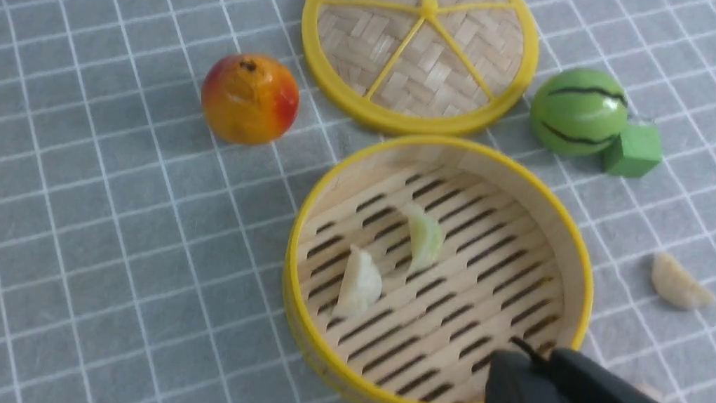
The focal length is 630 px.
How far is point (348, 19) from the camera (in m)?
0.599
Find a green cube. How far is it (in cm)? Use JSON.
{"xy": [632, 149], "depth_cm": 55.3}
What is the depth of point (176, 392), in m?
0.477
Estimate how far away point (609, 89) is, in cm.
53.0
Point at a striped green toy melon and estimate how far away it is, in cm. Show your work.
Position in the image: (579, 111)
Edge pixels: (579, 69), (579, 155)
Apparent span = 155 − 69 = 86 px
Physical span ≈ 7.3 cm
Depth = focal length × physical span / apparent span = 630 × 7.3 / 86 = 53.5 cm
